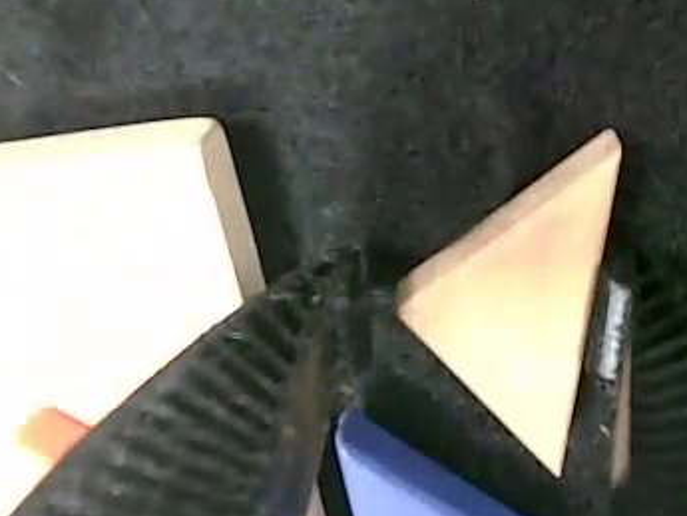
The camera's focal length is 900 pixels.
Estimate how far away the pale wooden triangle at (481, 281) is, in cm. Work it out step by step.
True size ≈ 2.3 cm
Edge pixels: (414, 269), (592, 303)
Apparent size = √((592 − 414)² + (303 − 269)²) = 181 px
Depth = focal length × true size ÷ apparent size = 900 × 2.3 ÷ 181 = 11.4 cm
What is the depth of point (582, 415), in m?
0.128
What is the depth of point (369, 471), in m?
0.126
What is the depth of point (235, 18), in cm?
10.9
